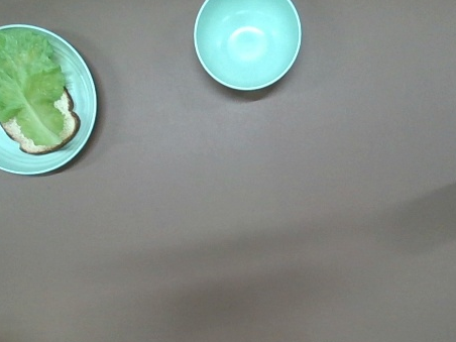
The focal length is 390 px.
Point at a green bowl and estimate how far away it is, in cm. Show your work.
Pixel: (247, 24)
Edge pixels: (194, 34), (301, 34)
Size in pixels = 301 - 194 = 107 px
Real size ≈ 13.8 cm
Depth = focal length × real size / size in pixels = 390 × 13.8 / 107 = 50.3 cm
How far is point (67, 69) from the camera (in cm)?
54.4
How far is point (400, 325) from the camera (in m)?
0.593
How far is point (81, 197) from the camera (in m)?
0.572
